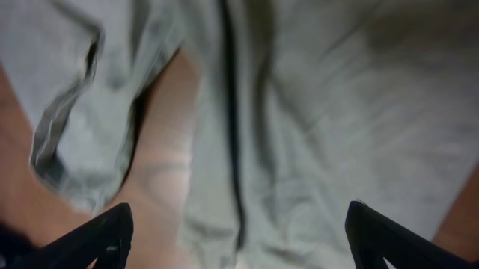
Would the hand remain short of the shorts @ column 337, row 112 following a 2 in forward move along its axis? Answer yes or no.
yes
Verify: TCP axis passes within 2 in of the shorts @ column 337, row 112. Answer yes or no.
no
